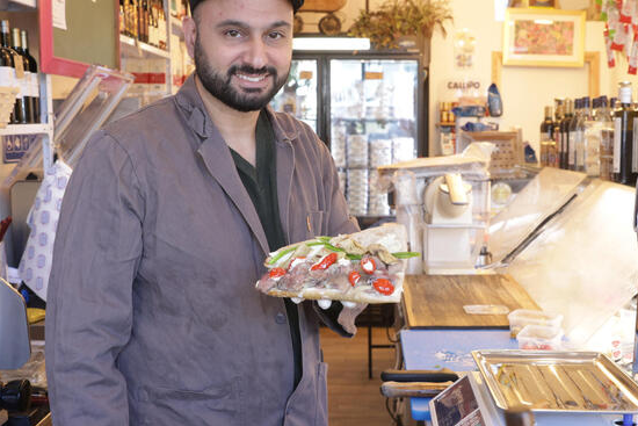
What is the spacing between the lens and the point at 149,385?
174 centimetres

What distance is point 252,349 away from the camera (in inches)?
70.1

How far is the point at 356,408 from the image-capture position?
198 inches

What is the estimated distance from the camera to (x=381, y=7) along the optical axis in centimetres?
818

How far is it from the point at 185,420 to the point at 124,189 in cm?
49

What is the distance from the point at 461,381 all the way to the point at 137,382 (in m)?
0.67

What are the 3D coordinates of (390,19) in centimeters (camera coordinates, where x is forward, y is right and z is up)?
(794, 68, 183)

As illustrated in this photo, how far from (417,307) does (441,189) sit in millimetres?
710

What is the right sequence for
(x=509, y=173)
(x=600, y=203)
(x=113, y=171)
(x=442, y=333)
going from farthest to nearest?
(x=509, y=173), (x=600, y=203), (x=442, y=333), (x=113, y=171)

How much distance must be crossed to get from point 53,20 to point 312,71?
4563 millimetres

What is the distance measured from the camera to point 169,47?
18.7 ft

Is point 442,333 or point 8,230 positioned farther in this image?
point 8,230

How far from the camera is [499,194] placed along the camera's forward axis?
487cm

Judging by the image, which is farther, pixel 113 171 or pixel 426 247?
pixel 426 247

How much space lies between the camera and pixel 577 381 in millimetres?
1506

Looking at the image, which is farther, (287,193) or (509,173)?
(509,173)

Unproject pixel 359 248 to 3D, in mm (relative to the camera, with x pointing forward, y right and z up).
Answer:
(1613, 78, -70)

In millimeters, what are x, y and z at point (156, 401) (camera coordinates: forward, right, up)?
(1741, -334, -388)

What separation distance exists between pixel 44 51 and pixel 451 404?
8.20 feet

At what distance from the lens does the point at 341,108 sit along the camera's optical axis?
8.00m

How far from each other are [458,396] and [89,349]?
0.71 meters

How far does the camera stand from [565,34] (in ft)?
28.7

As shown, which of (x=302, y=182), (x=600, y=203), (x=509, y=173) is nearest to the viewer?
(x=302, y=182)
